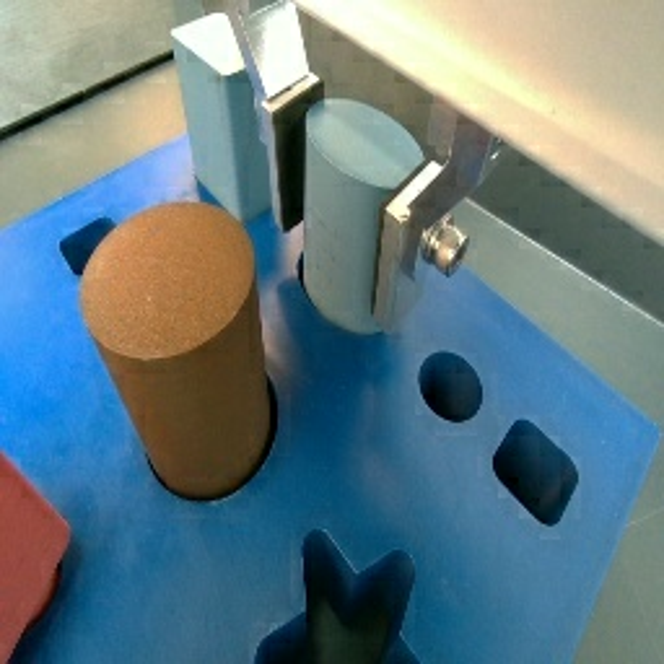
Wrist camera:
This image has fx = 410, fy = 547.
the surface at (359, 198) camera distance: 118 mm
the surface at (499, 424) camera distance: 135 mm
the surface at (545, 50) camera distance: 60 mm
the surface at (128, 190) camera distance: 191 mm
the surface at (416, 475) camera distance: 125 mm
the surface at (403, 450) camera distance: 129 mm
